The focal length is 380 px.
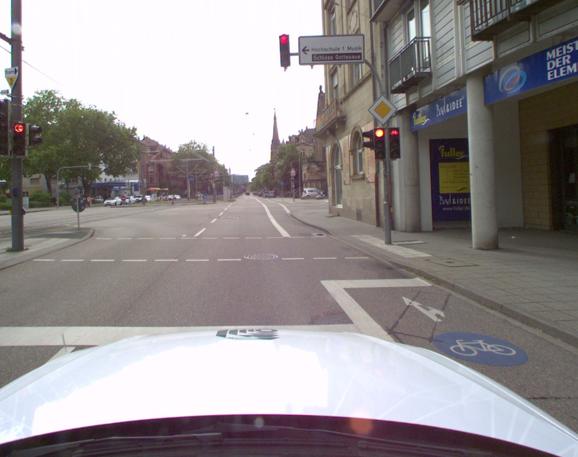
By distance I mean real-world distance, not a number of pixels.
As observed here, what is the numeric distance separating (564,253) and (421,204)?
192 inches

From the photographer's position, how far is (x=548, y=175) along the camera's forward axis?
12.1 m

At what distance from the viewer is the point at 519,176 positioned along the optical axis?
13.1 m

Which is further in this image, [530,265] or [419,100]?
[419,100]

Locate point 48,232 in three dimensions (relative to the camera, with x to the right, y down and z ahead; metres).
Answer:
(-9.37, 0.18, 13.57)

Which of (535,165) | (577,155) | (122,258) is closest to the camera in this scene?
(122,258)

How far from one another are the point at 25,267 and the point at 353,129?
13.4 metres

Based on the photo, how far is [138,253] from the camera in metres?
8.79

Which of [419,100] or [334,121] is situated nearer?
[419,100]

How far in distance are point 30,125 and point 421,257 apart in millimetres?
9700

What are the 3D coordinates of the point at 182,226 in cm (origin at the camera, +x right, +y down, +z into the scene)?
(-485, -9, 1635)

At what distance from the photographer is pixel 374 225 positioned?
46.6 feet

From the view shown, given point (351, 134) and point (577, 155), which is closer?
point (577, 155)

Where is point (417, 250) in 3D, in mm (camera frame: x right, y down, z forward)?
(2882, 463, 9267)

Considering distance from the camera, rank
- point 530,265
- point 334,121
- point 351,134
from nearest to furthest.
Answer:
1. point 530,265
2. point 351,134
3. point 334,121

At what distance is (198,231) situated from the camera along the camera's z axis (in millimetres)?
14016

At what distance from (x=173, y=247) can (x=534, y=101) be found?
1167 centimetres

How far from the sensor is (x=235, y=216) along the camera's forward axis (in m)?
23.4

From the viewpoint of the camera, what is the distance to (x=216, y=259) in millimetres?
8199

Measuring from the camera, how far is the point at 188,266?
292 inches

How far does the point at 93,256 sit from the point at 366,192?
10568 millimetres

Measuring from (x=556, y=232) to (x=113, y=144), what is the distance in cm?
6985

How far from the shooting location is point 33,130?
8651 mm
